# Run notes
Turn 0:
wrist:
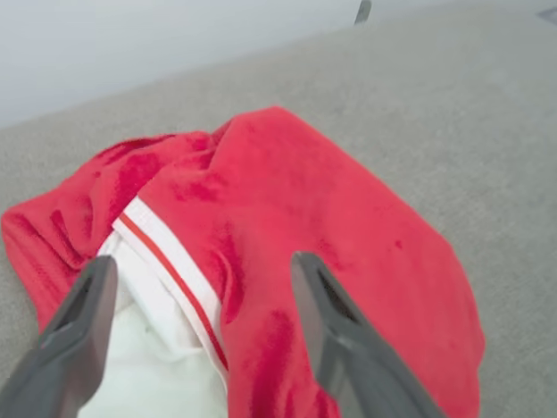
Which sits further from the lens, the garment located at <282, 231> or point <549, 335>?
Point <549, 335> is more distant.
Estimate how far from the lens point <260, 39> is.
Roughly 0.623 m from the viewpoint.
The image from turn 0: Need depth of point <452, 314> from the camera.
About 0.191 m.
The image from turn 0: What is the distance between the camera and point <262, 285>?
Close to 0.165 m.
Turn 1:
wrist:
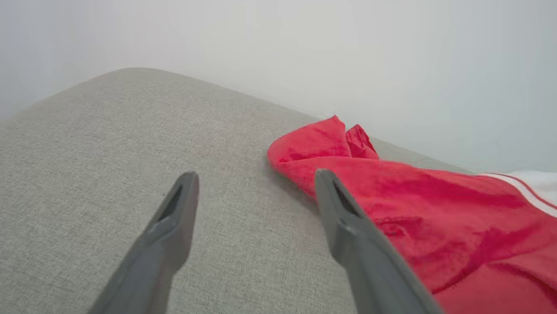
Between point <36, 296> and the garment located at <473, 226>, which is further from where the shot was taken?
Looks like the garment located at <473, 226>.
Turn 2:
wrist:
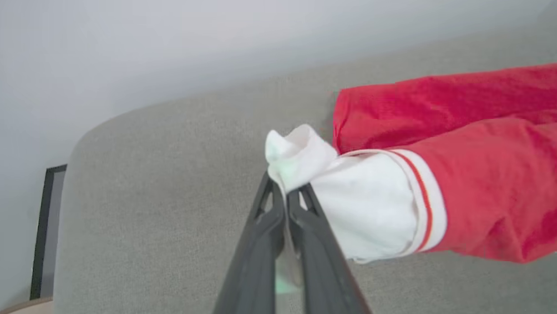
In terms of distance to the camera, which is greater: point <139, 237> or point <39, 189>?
Looks like point <39, 189>.
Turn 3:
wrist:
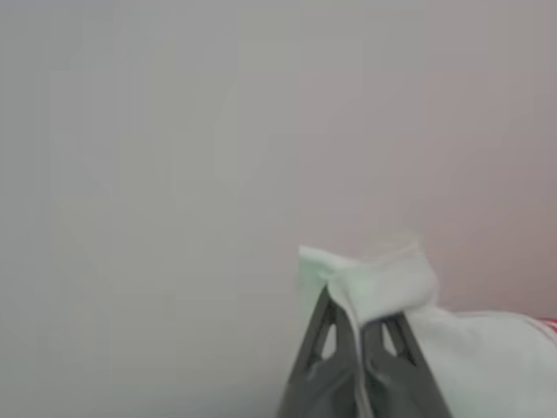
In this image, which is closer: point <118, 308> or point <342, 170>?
Closer: point <342, 170>
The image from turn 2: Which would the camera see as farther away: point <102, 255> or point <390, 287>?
Point <102, 255> is further.
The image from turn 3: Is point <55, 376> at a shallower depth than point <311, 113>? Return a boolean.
False
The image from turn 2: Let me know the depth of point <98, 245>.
It's about 0.379 m away.
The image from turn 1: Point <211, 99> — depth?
0.450 m from the camera.
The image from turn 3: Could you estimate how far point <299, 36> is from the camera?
Point <299, 36> sits about 0.277 m away.
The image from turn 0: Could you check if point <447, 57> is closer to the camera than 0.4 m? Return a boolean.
False
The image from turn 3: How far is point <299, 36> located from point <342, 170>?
Straight line: 0.091 m.
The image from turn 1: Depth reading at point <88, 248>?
I'd estimate 0.212 m.
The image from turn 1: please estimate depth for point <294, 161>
About 0.295 m from the camera.
